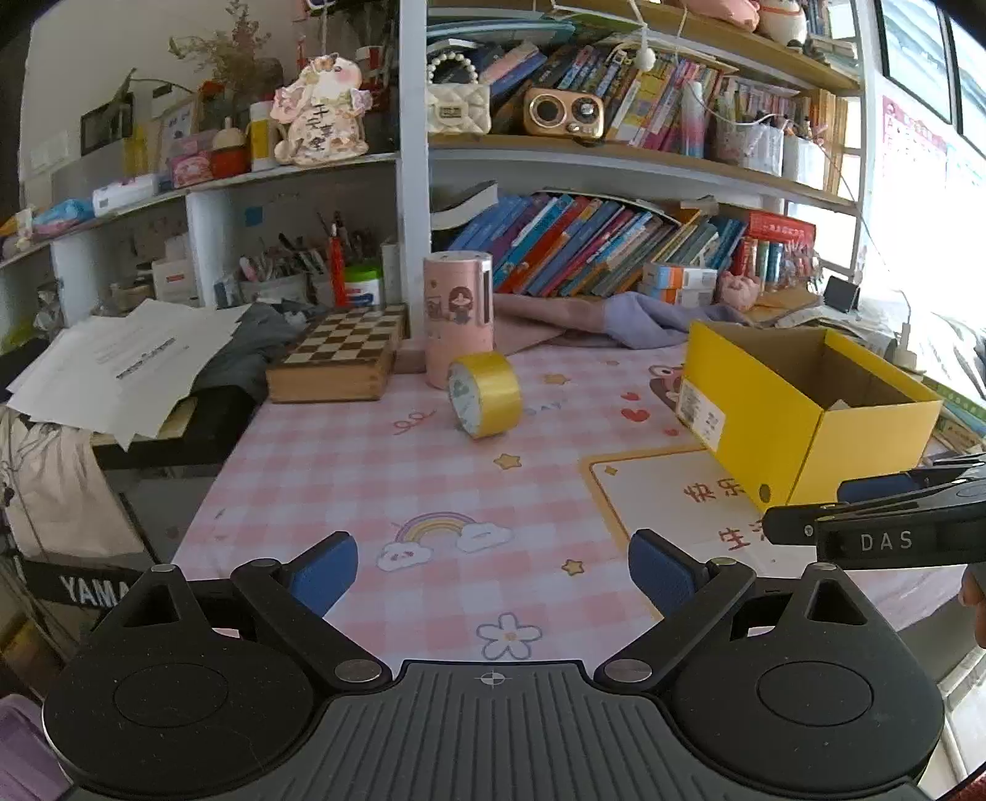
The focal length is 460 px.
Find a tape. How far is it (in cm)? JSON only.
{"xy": [484, 395], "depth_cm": 42.3}
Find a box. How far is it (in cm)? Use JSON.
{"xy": [808, 413], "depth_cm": 30.1}
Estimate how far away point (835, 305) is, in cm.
74.6
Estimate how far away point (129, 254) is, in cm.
81.4
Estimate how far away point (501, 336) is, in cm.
66.4
